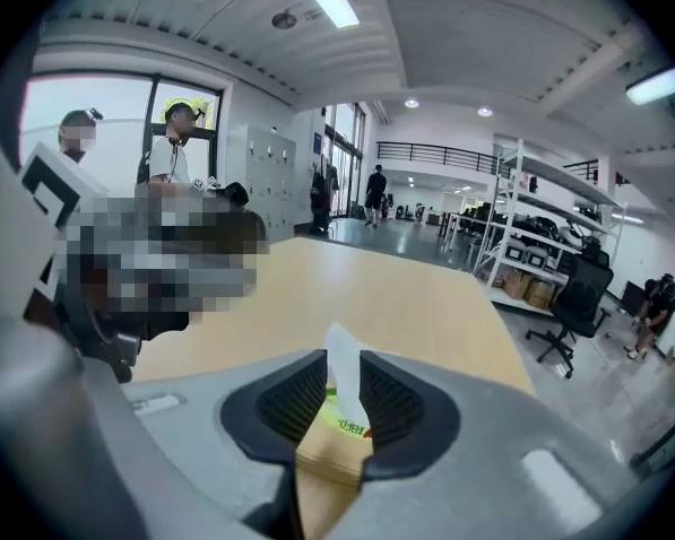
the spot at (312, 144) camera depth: 293.4cm
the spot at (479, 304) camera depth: 44.8cm
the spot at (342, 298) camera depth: 45.9cm
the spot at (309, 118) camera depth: 259.9cm
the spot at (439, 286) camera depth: 55.2cm
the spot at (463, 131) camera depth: 351.1cm
